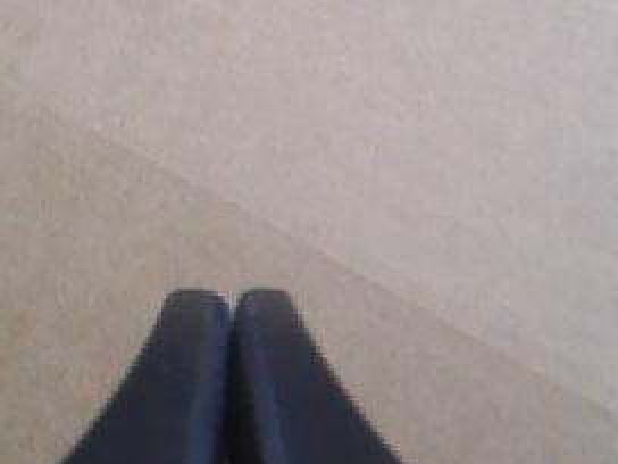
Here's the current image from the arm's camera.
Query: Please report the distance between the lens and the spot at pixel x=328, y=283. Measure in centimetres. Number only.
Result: 27.3
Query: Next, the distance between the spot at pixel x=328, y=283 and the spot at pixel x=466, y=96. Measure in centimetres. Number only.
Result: 5.6
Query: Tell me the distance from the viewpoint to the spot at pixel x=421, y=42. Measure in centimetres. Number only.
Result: 27.7
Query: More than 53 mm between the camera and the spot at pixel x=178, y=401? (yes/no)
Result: Yes
